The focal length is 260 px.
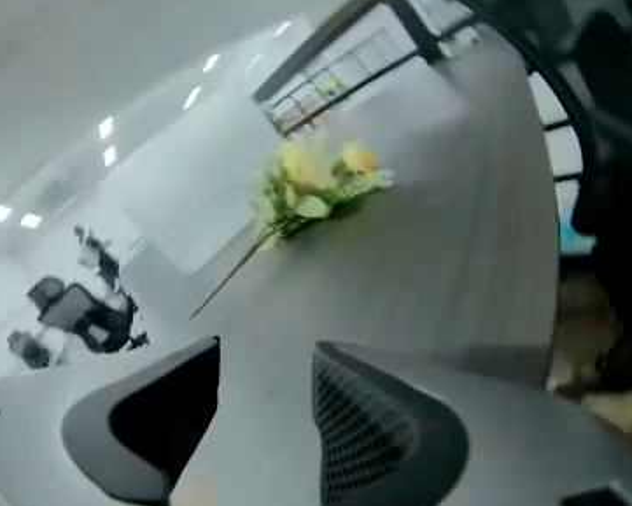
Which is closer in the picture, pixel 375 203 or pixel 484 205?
pixel 484 205

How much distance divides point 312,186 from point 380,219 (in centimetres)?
8.9

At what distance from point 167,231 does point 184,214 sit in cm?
4.3

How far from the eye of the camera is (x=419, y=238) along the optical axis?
194 mm

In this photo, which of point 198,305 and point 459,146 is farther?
point 198,305

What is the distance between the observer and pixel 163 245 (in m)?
0.406

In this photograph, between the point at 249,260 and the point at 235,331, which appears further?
the point at 249,260

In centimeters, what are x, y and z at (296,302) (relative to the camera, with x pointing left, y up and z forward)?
(1.6, -4.2, 22.5)

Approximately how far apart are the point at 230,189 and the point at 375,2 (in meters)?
0.648

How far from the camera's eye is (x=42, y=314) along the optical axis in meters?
1.359

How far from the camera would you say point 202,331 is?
0.894 ft

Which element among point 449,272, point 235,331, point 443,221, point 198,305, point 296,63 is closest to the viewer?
point 449,272

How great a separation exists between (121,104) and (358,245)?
349.1 cm

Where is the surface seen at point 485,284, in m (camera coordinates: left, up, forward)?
(-0.091, -0.019, 0.137)

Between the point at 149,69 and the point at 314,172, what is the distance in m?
3.520

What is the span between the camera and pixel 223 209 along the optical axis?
44.7 centimetres

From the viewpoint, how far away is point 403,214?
0.747ft

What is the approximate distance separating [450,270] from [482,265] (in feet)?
0.062

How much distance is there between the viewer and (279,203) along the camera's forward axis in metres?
0.303

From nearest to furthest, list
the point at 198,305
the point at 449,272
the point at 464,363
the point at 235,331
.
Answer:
the point at 464,363, the point at 449,272, the point at 235,331, the point at 198,305

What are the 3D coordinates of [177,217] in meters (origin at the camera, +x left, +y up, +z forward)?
(0.232, 0.054, 0.405)

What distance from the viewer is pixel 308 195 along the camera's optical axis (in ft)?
0.923

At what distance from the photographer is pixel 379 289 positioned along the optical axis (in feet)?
0.602
